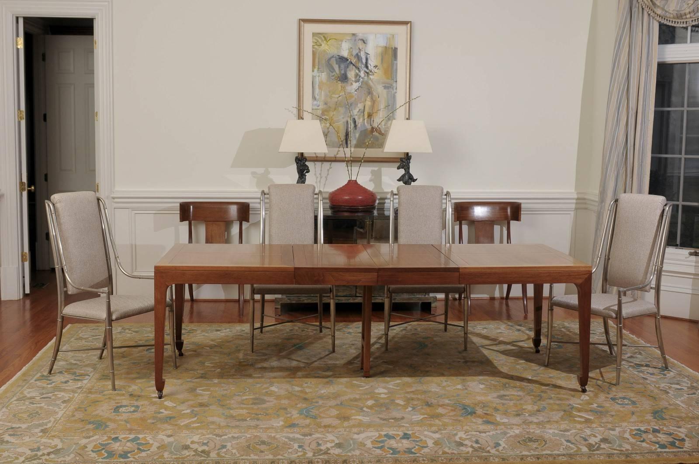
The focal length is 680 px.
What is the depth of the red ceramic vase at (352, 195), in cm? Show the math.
Edge pixels: (328, 196), (377, 196)
Physical size ≈ 37.7 cm
Size in the image = 377 − 328 = 49 px
Depth = focal length × physical size / size in the image = 680 × 37.7 / 49 = 523.2 cm
